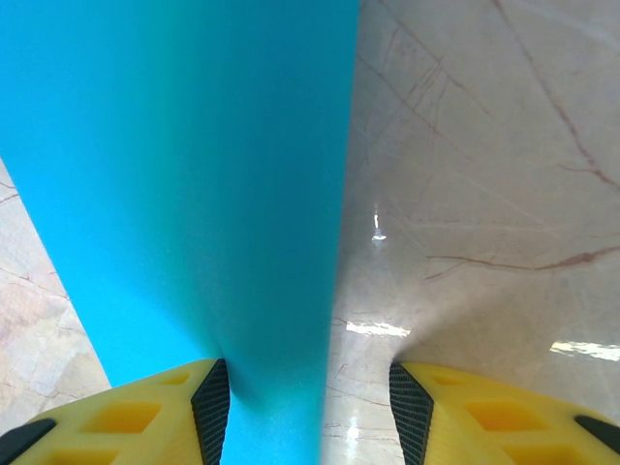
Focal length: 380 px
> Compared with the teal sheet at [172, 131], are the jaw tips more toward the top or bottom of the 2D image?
bottom
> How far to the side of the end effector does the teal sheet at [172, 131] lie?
0.026 m left
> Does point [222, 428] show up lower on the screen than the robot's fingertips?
yes
